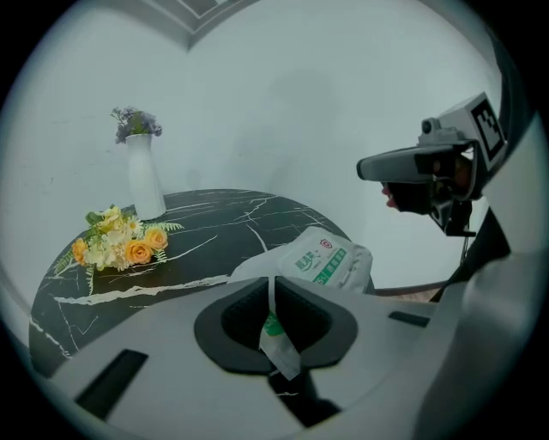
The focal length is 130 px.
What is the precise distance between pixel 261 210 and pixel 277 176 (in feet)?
0.814

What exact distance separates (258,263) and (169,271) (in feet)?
0.491

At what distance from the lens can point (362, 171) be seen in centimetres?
11.7

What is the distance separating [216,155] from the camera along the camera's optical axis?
0.583 metres

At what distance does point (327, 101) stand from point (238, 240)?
2.014 feet

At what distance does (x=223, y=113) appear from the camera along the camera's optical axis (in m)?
0.492

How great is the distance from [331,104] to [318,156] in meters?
0.234

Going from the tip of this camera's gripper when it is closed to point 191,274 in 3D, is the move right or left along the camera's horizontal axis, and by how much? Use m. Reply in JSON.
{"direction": "left", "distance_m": 0.128}

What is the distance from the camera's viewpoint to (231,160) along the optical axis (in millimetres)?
580

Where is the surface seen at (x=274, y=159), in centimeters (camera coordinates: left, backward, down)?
(-0.5, -54.5, -25.6)

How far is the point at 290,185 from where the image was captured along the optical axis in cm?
57.5

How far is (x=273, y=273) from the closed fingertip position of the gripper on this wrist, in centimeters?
1.5

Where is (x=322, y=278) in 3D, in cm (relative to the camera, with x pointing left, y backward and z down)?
(-4.8, -11.6, 6.0)

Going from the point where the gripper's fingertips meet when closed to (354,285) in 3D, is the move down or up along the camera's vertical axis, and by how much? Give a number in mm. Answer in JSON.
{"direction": "down", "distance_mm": 25}

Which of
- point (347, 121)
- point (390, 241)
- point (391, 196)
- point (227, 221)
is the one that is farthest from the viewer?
point (390, 241)

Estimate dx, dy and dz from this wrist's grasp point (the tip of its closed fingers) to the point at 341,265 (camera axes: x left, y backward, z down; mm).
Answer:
(-70, -23, 2)

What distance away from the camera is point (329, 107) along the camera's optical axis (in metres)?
0.411

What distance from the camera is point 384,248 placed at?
60.4 centimetres

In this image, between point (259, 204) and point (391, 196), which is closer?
point (391, 196)

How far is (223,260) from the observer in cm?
19.5

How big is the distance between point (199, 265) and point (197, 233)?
0.103 m

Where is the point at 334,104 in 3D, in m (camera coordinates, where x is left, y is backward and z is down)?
(-0.247, -0.401, -0.463)

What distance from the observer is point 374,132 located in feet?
1.335

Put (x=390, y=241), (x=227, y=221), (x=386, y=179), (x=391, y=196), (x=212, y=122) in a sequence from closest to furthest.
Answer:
(x=386, y=179) → (x=391, y=196) → (x=227, y=221) → (x=212, y=122) → (x=390, y=241)

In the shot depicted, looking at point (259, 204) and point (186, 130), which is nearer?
point (259, 204)

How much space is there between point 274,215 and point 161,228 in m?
0.275
